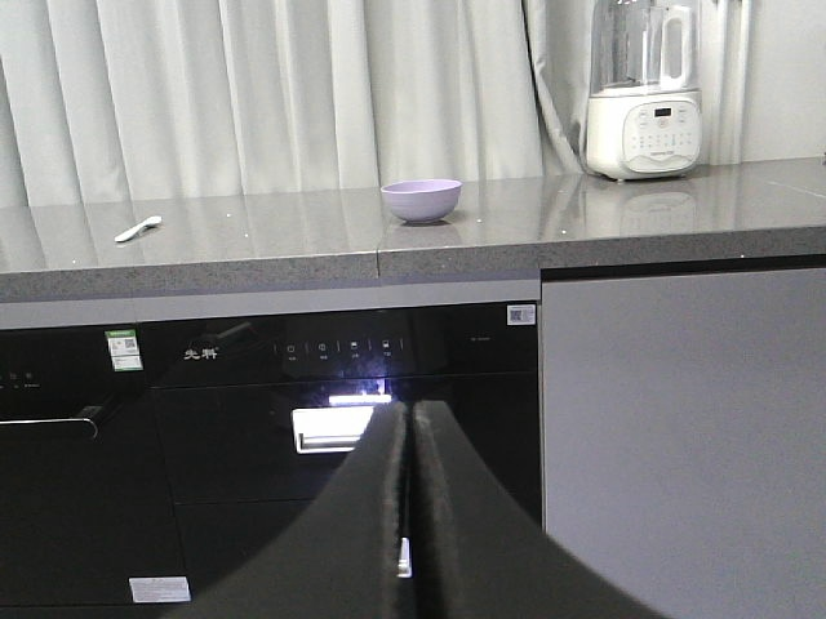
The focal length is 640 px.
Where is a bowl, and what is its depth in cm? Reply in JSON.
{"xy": [414, 200], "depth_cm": 99.9}
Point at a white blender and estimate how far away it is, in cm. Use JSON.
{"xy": [643, 103], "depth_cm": 121.7}
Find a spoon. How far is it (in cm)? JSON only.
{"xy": [138, 228], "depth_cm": 113.3}
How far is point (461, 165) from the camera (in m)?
1.490
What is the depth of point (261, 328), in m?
0.947
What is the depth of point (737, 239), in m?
0.855
